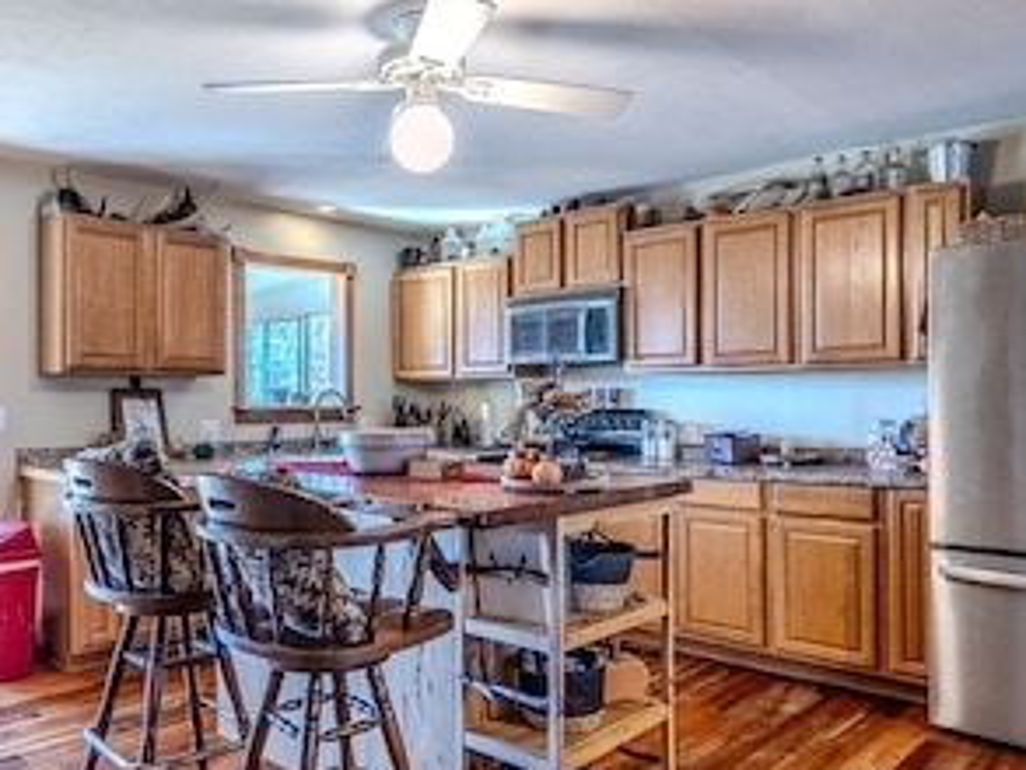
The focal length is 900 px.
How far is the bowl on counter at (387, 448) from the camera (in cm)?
265.0
